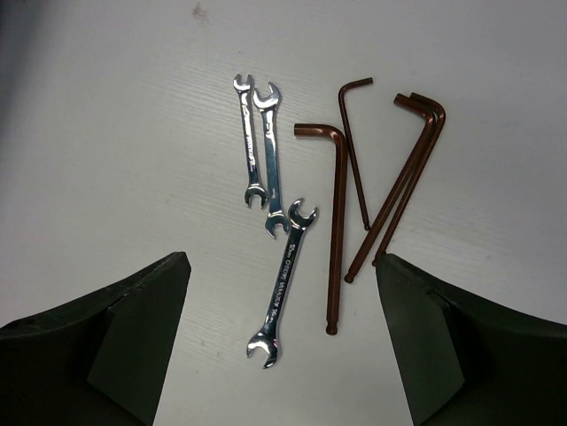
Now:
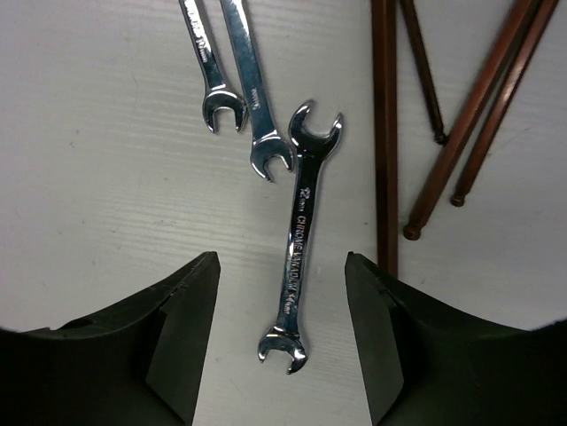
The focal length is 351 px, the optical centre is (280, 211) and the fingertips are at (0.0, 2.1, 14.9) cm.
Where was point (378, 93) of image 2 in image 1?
[336, 200]
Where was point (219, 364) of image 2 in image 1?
[218, 358]
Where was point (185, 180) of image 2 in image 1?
[226, 231]
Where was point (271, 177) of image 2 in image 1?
[274, 236]
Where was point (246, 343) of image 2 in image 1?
[240, 343]
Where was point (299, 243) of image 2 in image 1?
[284, 276]
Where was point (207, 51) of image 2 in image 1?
[253, 166]
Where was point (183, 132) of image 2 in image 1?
[231, 205]
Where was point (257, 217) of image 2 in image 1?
[262, 259]
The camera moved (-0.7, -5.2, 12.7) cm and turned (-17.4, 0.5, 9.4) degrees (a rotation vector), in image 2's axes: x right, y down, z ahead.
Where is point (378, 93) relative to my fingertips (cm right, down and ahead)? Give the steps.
Same point in image 1: (336, 200)
Lens distortion: small
Corrected for the turn = (336, 200) rotated by (17.4, -0.5, -9.4) degrees = (324, 80)
Shift in x = 324 - 378 = -54 px
Pixels from centre = 324 - 280 = 44 px
Depth = (focal length × move right - pixels from centre × move ahead) / shift = (351 × (-0.7) - 44 × 12.7) / (-54) = (-245.7 - 558.8) / (-54) = -804.5 / (-54) = 14.9 cm
Right of the camera = (x - centre x) × depth / focal length = (378 - 280) × 14.9 / 351 = 4.2 cm
Down from the camera = (y - centre y) × depth / focal length = (93 - 211) × 14.9 / 351 = -5.0 cm
From the fingertips = (right, down, depth) - fingertips = (4.2, -5.0, 14.9) - (0.0, 2.1, 14.9) = (4.2, -7.1, 0.0) cm
Between the fingers? no
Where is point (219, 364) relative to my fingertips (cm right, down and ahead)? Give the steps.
Same point in image 1: (218, 358)
Lens distortion: small
Corrected for the turn = (218, 358) rotated by (17.4, -0.5, -9.4) degrees = (234, 252)
Shift in y = 252 - 364 = -112 px
Pixels from centre = 252 - 211 = 41 px
Depth = (focal length × move down - pixels from centre × move ahead) / shift = (351 × (-5.2) - 41 × 12.7) / (-112) = (-1825.2 - 520.7) / (-112) = -2345.9 / (-112) = 20.9 cm
Right of the camera = (x - centre x) × depth / focal length = (219 - 280) × 20.9 / 351 = -3.6 cm
Down from the camera = (y - centre y) × depth / focal length = (364 - 211) × 20.9 / 351 = 9.1 cm
From the fingertips = (right, down, depth) - fingertips = (-3.6, 9.1, 20.9) - (0.0, 2.1, 14.9) = (-3.6, 7.0, 6.0) cm
Between the fingers? no
